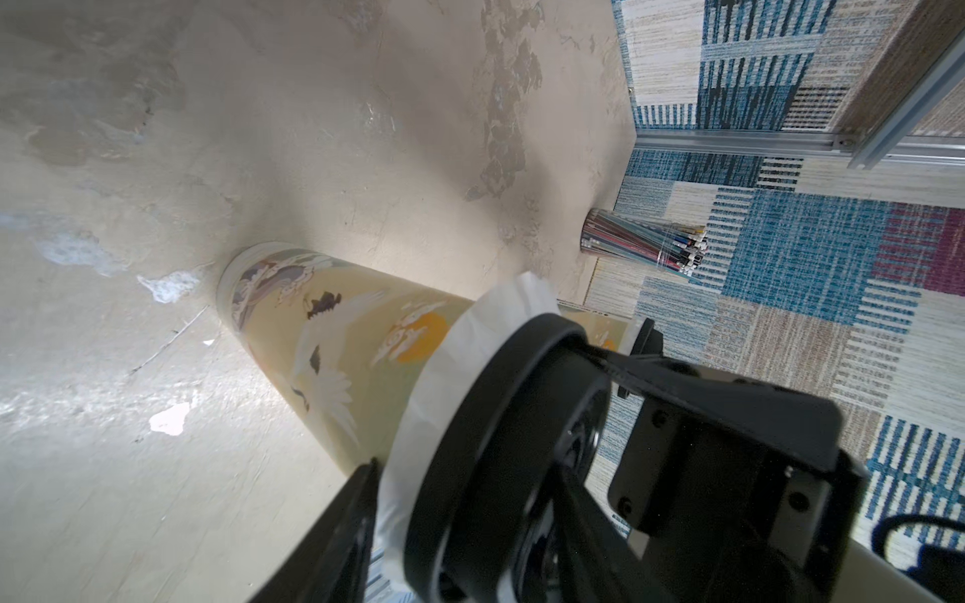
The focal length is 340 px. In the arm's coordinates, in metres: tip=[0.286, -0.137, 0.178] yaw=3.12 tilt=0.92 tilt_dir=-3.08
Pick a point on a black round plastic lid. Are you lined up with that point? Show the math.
Black round plastic lid: pixel (469, 442)
Spot straight below the gripper: (229, 316)
Error right in the picture ~ -0.009 m (measured in the arm's xy plane; from this camera angle, the point appears right of the landing spot)
Error up in the picture ~ 0.026 m (measured in the arm's xy plane; from this camera angle, the point appears below the landing spot)
Picture right, in the arm's axes = (cos(yaw), sin(yaw)) = (cos(3.12), sin(3.12)) = (-1.000, 0.022)
Picture up, in the arm's axes = (-sin(yaw), cos(yaw)) = (-0.022, -1.000)
Move = error right * picture right + error up * picture up = -0.009 * (-1.000, 0.022) + 0.026 * (-0.022, -1.000) = (0.008, -0.026) m
Target = tip + move = (0.286, -0.137) + (0.008, -0.026) = (0.294, -0.163) m
Length of the move = sqrt(0.008**2 + (-0.026)**2) = 0.027 m
Lined up (within 0.02 m)? 0.027 >= 0.02, so no
